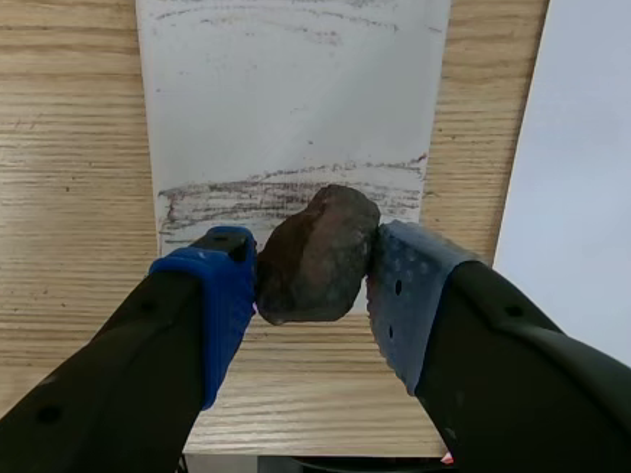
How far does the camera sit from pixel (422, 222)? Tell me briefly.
149 mm.
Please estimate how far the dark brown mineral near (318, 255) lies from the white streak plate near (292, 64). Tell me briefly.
Best guess: 41 mm.
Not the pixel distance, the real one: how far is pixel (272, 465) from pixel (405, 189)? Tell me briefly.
409 mm
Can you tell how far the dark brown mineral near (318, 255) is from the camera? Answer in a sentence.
It's about 127 mm away.
